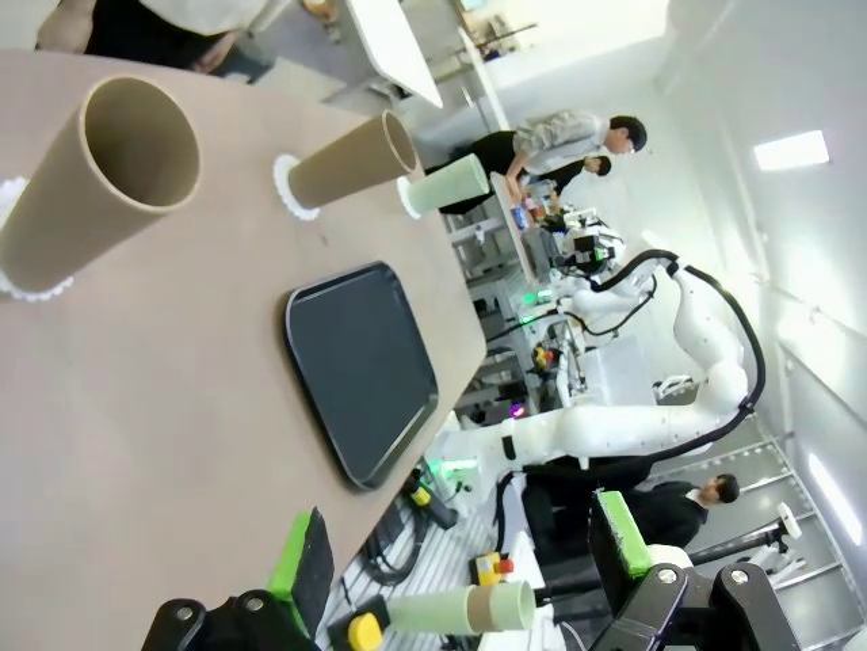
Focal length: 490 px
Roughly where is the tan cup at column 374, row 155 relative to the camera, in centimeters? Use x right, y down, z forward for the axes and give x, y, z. [-7.0, -21.3, 56.2]
